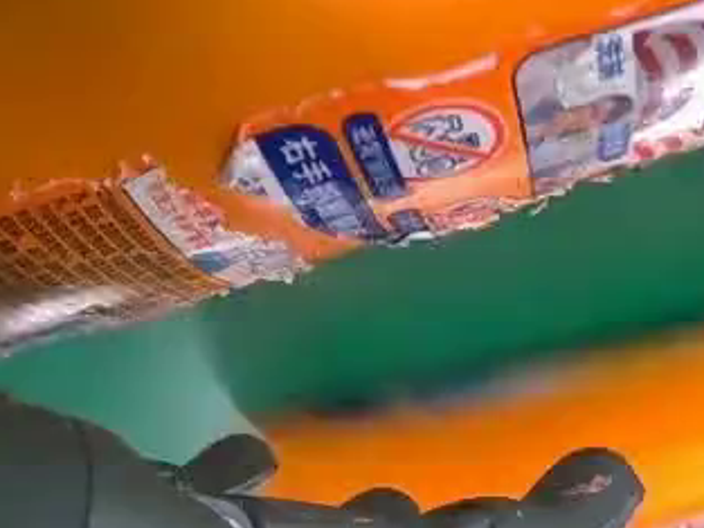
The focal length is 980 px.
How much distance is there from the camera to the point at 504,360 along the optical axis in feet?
1.05

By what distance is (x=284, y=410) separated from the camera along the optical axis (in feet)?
1.12

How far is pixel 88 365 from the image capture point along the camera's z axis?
0.993ft

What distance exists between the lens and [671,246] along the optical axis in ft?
0.87

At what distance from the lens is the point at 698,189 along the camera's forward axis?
0.795 feet

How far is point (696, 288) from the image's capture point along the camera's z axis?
287 millimetres

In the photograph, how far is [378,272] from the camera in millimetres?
266

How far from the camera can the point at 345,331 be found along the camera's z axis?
0.29 m

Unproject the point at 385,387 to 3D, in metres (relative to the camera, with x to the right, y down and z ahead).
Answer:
(0.012, 0.042, 0.332)

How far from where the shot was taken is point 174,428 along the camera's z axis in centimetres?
35.1
